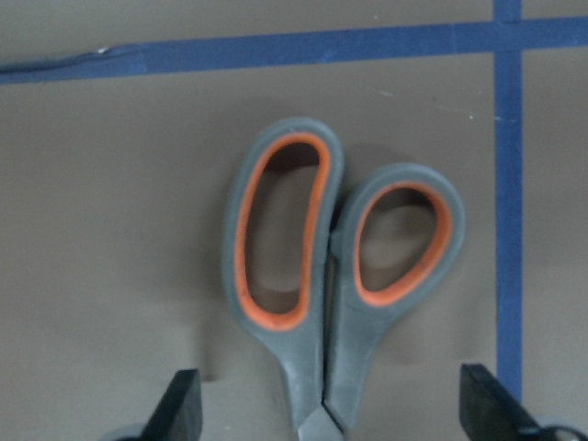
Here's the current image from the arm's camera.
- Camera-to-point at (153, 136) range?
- 13.9cm.
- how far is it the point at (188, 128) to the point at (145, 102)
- 1.6cm.
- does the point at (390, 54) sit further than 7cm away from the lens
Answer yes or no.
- Yes.
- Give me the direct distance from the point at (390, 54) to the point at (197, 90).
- 6.4cm.
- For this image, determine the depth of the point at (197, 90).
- 13.8cm.
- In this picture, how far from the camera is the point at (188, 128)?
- 14.0cm.
